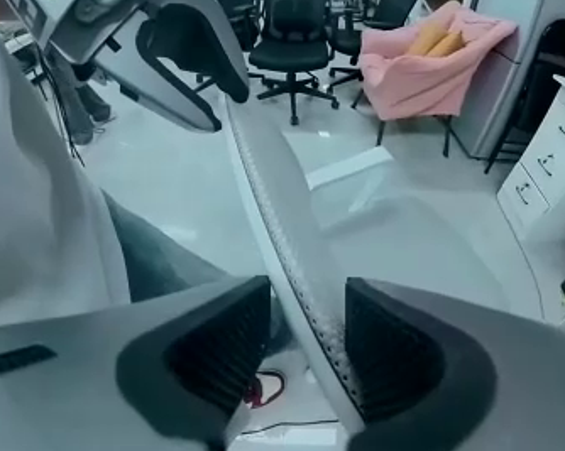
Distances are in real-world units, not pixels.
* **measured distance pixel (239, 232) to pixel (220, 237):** 0.09 m
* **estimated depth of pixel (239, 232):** 1.21 m
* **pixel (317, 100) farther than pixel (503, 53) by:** 0.95 m
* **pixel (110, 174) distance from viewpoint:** 1.46 m
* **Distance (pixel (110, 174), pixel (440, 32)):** 2.23 m
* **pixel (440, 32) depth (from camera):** 1.05 m
